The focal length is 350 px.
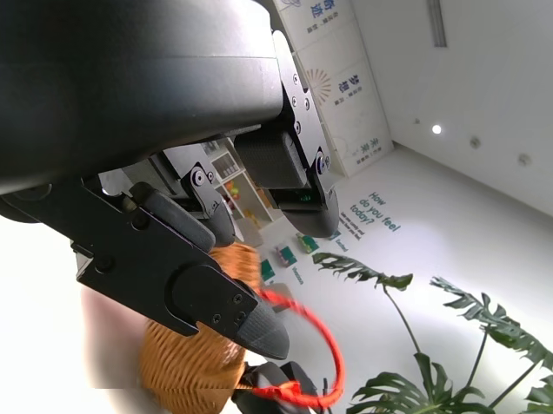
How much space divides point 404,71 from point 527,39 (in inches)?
53.50

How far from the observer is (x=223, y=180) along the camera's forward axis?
4.49 m

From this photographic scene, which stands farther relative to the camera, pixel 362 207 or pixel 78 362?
pixel 362 207

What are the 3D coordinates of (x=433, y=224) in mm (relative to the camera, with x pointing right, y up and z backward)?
(1522, -168, -3313)

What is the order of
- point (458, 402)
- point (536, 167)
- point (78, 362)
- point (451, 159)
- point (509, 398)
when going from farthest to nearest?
point (451, 159) → point (536, 167) → point (509, 398) → point (458, 402) → point (78, 362)

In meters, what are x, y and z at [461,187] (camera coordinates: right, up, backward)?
(1.885, 0.205, -3.475)

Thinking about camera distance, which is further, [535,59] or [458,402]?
[535,59]

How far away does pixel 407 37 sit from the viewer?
313.3cm

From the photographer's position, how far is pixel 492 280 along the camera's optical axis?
267.5 cm

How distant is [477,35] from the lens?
8.066 ft

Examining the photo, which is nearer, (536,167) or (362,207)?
(536,167)

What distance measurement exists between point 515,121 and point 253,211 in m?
3.19

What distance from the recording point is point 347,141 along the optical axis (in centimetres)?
433.9

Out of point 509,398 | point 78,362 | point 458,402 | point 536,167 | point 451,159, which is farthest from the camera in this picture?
point 451,159

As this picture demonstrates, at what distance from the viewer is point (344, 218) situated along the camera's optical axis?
3.93 metres

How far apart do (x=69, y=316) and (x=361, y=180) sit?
4.20 meters

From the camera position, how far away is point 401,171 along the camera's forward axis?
4068 mm

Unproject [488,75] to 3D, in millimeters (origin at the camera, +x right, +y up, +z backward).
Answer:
(1611, 1001, -2580)

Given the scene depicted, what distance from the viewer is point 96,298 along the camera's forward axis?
15.35 inches

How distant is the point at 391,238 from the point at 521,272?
1.11m

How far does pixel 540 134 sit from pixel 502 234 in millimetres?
894

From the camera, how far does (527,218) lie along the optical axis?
114.46 inches

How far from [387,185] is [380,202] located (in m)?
0.28
